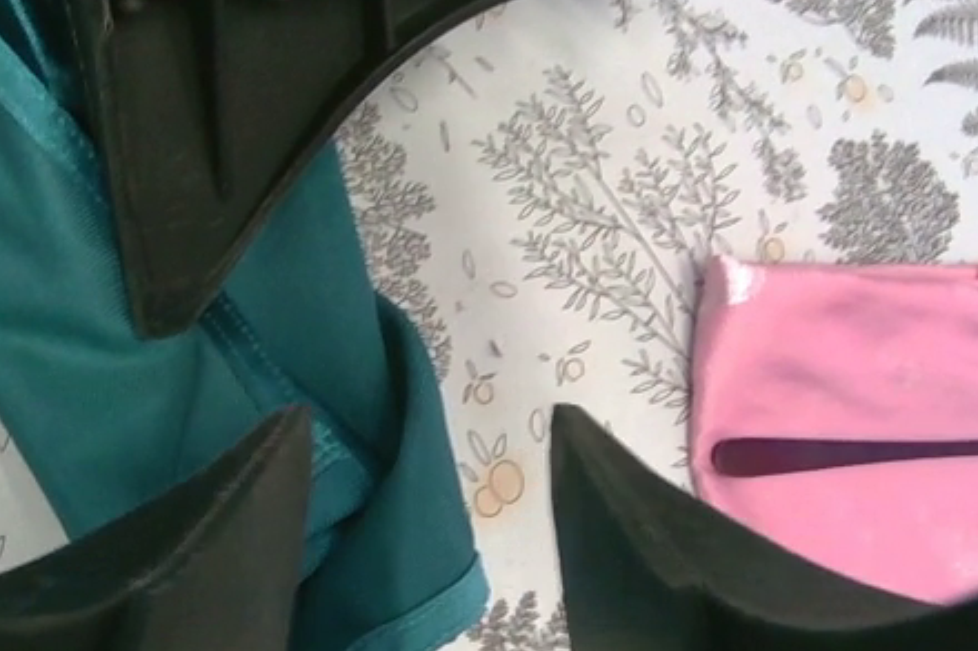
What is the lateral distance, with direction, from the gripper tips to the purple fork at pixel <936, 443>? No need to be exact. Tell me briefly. 16 cm right, more or less.
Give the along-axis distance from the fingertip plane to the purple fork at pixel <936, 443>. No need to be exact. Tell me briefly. The purple fork at pixel <936, 443>: 7 cm.
